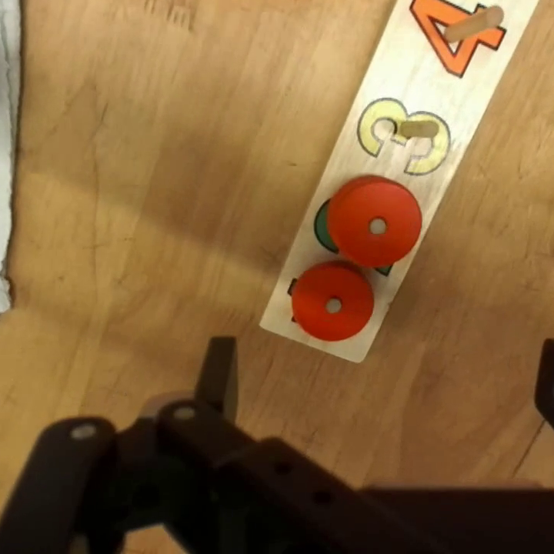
If I poke the left side of the orange disc, as seen in the image, does it move closer to the printed numerals?
Answer:
Yes.
A point one quarter of the way from the orange disc toward the printed numerals lies on which side of the orange disc, left or right?
Answer:
Right.
